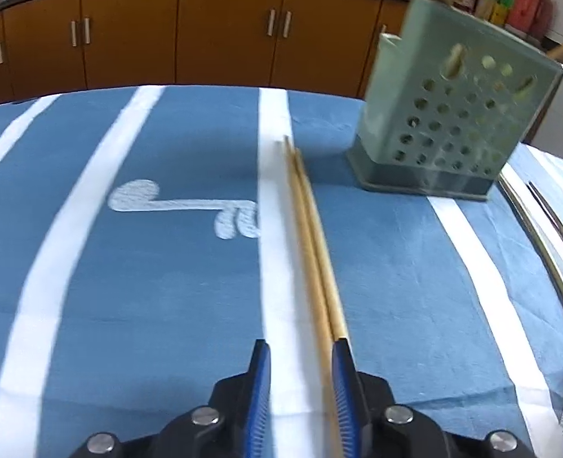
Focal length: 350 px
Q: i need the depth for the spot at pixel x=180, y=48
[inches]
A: 46.0 inches
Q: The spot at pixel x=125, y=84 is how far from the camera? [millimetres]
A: 1223 millimetres
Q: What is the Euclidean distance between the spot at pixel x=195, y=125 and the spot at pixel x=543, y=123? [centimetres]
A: 209.2 centimetres
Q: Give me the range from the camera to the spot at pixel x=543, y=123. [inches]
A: 60.4 inches
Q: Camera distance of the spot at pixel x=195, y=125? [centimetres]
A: 28.8 centimetres
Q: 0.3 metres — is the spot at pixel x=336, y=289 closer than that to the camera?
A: yes
